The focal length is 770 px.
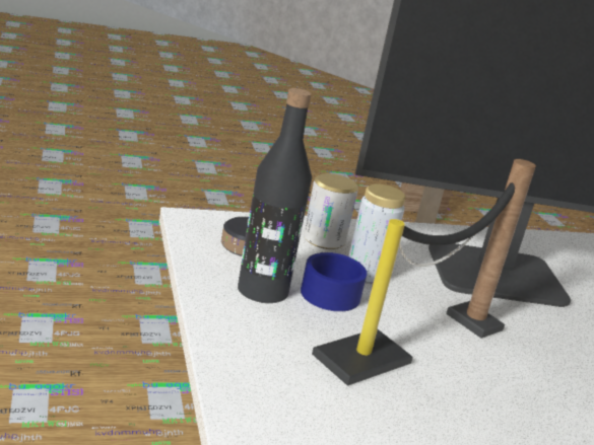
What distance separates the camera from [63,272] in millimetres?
2357

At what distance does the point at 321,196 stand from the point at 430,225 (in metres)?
0.301

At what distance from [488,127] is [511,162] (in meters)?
0.073

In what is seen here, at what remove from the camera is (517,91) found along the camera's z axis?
1.176m

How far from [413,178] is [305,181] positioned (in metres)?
0.265

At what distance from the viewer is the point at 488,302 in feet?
3.688

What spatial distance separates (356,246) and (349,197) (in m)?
0.102

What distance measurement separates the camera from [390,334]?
3.559ft

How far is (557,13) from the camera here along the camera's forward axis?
1128 mm

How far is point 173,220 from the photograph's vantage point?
1287mm

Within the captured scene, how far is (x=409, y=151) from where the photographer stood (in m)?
1.213

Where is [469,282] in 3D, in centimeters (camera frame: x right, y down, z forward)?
(28.1, 9.7, 125.3)

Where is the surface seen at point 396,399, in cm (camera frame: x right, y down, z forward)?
(12.2, 21.8, 94.9)

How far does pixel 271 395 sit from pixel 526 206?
59.0 centimetres

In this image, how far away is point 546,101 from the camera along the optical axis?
1.185 metres

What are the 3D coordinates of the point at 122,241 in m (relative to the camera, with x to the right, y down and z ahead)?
(-0.580, 0.064, 2.595)

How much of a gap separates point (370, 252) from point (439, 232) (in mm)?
303

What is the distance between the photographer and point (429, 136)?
1203 mm
